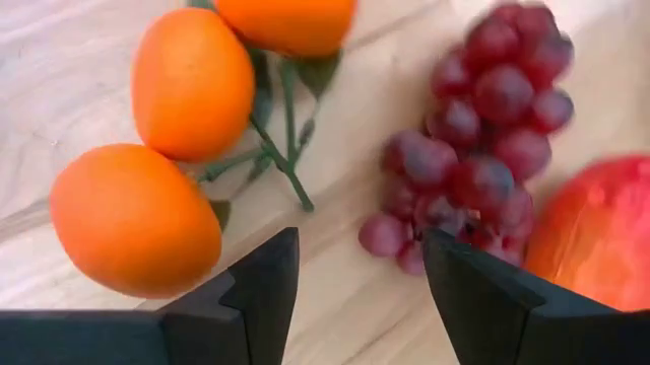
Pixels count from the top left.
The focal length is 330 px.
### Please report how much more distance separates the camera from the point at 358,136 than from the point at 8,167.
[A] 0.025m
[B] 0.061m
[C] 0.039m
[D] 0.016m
[C] 0.039m

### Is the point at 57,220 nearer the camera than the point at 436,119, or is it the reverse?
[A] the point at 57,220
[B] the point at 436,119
[A] the point at 57,220

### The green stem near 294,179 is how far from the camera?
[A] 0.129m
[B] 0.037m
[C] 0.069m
[A] 0.129m

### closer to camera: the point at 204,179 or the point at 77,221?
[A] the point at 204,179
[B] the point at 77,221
[B] the point at 77,221

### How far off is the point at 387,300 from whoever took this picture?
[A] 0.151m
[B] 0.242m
[A] 0.151m

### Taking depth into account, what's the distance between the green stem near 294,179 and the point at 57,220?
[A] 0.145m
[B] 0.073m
[B] 0.073m

